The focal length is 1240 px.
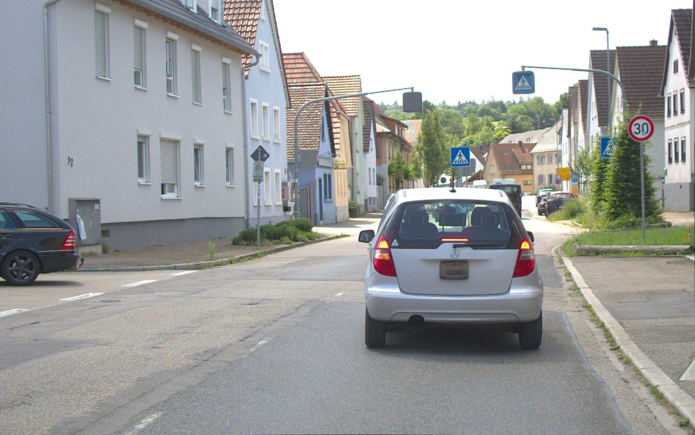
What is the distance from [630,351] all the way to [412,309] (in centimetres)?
229

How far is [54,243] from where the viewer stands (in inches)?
841

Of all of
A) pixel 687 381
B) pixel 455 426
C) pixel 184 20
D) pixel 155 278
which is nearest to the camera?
pixel 455 426

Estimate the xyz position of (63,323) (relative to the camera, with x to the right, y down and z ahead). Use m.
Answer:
(-3.36, 1.31, 14.77)

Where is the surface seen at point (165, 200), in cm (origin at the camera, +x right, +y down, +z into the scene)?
(-500, -35, 3465)

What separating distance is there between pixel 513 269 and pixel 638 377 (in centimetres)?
166

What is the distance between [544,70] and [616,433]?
39.4 m

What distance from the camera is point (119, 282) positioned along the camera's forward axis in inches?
880

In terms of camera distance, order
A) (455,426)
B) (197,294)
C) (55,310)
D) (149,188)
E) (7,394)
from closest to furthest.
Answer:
(455,426), (7,394), (55,310), (197,294), (149,188)

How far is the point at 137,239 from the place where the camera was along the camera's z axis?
3290cm

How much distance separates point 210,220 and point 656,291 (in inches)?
887

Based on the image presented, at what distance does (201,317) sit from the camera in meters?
15.4

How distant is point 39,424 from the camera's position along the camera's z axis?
8233 millimetres

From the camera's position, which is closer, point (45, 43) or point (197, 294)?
point (197, 294)

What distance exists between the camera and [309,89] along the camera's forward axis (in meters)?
61.4

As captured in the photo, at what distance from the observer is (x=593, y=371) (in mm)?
11039

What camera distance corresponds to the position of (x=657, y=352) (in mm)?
12042

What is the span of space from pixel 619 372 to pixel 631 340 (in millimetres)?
1849

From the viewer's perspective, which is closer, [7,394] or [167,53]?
[7,394]

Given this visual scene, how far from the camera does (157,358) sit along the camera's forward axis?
37.7ft

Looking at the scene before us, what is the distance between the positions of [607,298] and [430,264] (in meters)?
6.82

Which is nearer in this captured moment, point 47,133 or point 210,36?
point 47,133

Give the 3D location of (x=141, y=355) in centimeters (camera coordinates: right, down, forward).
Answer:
(-193, 133, 1172)
